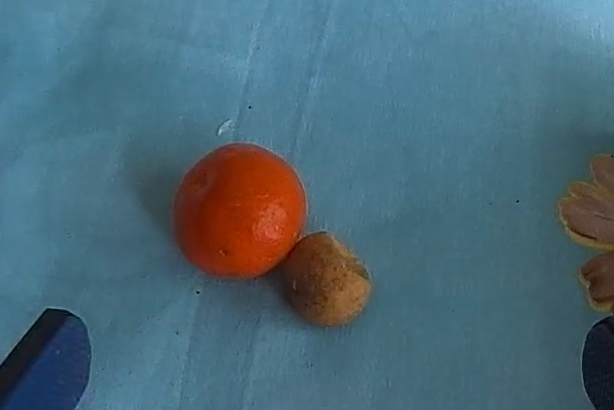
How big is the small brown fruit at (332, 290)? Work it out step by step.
Physical span ≈ 2.6 cm
Edges: (292, 250), (357, 316)
Apparent span = √((357 - 292)² + (316 - 250)²) = 93 px
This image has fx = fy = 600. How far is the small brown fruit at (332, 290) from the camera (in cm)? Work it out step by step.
Distance from the camera = focal length × physical span / apparent span = 600 × 2.6 / 93 = 16.8 cm
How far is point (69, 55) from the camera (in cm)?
20.4
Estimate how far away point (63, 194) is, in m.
0.177
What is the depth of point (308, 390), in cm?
15.9
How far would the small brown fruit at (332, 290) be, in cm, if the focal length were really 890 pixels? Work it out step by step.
Distance from the camera = focal length × physical span / apparent span = 890 × 2.6 / 93 = 24.9 cm
